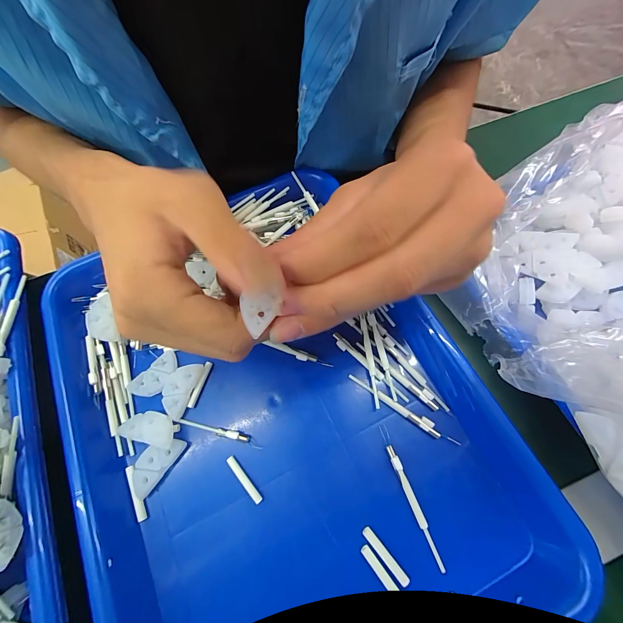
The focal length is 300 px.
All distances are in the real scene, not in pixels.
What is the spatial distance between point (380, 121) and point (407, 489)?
25.5cm

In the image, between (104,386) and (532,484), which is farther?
(104,386)

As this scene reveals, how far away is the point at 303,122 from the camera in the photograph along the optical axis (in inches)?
8.02

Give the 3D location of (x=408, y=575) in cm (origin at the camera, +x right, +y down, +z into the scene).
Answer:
(5.5, 15.1, 17.2)

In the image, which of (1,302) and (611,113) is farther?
(611,113)

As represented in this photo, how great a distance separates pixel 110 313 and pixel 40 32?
162 millimetres

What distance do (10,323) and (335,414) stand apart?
236mm

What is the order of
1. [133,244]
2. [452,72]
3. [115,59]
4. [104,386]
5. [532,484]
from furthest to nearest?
1. [452,72]
2. [104,386]
3. [532,484]
4. [115,59]
5. [133,244]

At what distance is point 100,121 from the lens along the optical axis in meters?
0.175

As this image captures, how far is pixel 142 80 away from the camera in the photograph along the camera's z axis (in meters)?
0.164

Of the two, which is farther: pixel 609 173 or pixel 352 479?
pixel 609 173

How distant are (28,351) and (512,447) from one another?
1.059 ft

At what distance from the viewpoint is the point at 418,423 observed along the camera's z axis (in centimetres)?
20.2

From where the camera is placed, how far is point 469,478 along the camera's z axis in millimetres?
190

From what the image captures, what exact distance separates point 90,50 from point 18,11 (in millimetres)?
38

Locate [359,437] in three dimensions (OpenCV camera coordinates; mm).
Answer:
(33, 87, 205)

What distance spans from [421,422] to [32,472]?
0.241 m

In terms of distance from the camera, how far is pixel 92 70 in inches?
5.78

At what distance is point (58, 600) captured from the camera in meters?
0.158

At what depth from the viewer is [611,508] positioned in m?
0.184

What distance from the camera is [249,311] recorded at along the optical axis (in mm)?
134

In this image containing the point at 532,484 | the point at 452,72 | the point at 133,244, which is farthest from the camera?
the point at 452,72

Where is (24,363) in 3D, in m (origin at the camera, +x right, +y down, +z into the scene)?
(-0.195, 0.035, 0.204)
